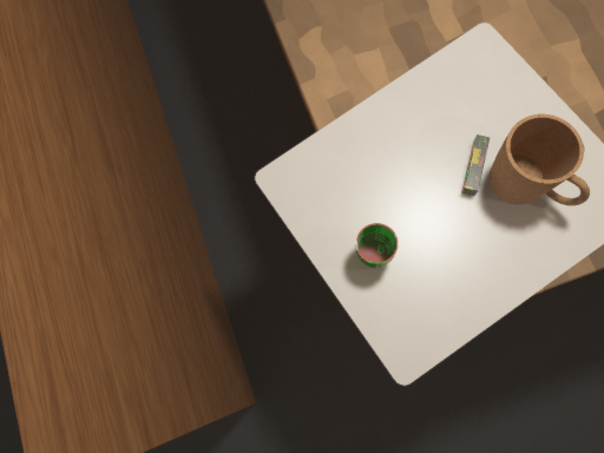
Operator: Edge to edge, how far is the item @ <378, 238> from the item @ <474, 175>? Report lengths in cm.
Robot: 12.0
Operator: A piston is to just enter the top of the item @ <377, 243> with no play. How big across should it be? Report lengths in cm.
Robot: 4.7
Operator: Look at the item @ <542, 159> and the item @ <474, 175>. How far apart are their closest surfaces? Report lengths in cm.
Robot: 1.0
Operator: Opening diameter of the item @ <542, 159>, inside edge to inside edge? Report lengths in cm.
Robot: 7.7
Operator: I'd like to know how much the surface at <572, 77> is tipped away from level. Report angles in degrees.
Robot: 0
